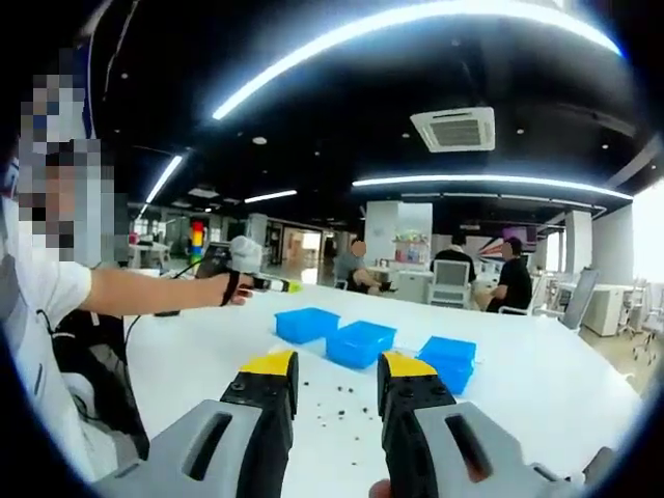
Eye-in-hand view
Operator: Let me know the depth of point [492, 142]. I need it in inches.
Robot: 76.0 inches
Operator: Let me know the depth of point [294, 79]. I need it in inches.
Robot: 69.6 inches
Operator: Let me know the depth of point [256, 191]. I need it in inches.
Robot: 194.3 inches
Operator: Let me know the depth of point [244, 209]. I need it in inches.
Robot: 190.9 inches
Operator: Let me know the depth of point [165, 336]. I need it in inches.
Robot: 15.9 inches
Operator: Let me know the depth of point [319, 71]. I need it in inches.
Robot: 64.6 inches
